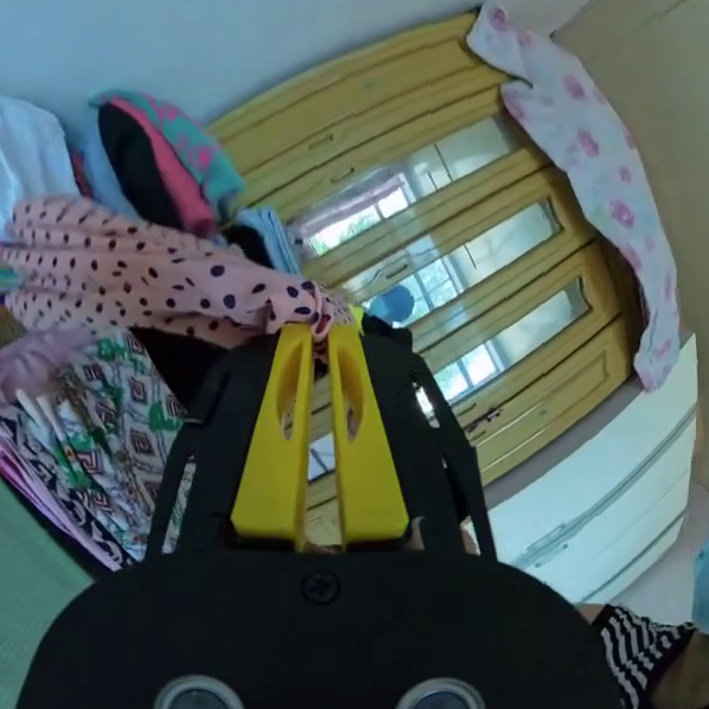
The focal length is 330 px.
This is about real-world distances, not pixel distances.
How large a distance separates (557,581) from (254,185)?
2.986 meters

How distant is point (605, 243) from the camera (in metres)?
1.404

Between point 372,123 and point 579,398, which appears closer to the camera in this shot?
point 372,123

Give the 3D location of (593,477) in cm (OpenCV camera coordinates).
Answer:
(140.8, 72.1, 161.5)

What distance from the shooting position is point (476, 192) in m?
1.288

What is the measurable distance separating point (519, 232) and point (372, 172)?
28.79 inches

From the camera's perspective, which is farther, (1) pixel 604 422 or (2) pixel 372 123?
(1) pixel 604 422

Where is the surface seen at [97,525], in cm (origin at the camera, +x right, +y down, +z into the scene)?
(-36.3, 25.7, 35.6)

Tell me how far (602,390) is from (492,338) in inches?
33.89

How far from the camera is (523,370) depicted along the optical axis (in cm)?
153.3

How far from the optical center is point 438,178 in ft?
4.123

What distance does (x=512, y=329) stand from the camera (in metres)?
1.493

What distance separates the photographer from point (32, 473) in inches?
12.55

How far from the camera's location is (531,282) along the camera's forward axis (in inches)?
56.32

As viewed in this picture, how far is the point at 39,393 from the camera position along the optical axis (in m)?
0.327

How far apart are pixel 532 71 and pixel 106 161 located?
179.4 cm

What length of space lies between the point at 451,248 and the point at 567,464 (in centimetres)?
129.3

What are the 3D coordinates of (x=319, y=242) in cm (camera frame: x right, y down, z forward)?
(-13.2, -43.8, 125.4)

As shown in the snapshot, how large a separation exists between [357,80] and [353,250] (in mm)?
732

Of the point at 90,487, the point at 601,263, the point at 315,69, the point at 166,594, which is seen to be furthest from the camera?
the point at 601,263

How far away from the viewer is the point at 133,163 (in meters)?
0.660

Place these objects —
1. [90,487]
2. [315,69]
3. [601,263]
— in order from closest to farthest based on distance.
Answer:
[90,487] → [315,69] → [601,263]

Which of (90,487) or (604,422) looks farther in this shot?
(604,422)
